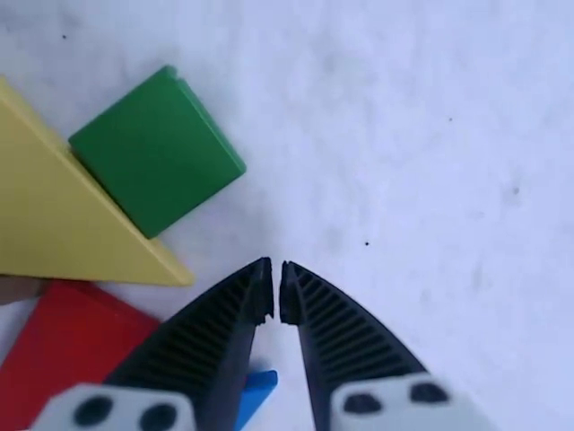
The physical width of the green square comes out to 0.04 meters.
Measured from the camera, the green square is 0.11 meters away.
